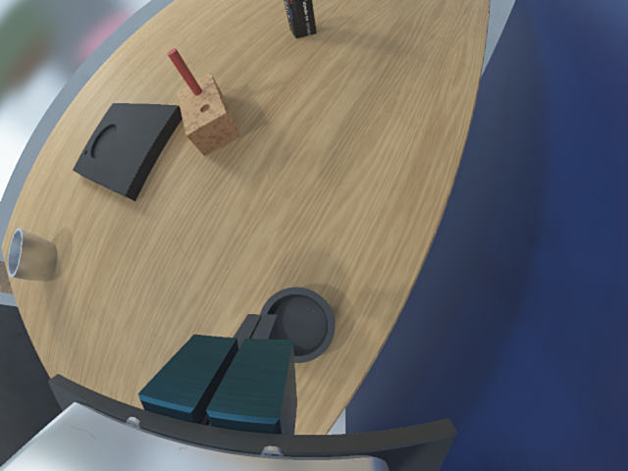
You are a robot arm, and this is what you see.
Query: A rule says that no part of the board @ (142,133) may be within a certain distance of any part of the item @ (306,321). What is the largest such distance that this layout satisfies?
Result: Around 18.3 cm
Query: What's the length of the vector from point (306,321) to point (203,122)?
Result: Around 18.3 cm
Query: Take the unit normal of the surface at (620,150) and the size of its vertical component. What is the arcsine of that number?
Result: Around 0 deg
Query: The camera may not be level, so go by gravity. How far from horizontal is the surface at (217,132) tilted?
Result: Around 90 deg
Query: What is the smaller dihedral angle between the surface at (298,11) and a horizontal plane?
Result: Around 90 deg
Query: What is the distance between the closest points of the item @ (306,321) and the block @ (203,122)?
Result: Around 15.0 cm
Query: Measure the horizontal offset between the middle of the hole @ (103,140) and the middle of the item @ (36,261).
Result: Around 19.0 cm
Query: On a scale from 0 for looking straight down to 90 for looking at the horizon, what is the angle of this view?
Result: Around 16 deg
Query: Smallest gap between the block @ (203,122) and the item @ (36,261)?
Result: Around 26.0 cm
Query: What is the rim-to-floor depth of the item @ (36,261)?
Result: Around 5.9 cm
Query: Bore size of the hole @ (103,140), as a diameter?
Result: Around 5.3 cm
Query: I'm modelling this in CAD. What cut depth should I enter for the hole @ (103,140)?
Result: Around 0.6 cm
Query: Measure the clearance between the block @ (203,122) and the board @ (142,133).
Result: Around 0.9 cm
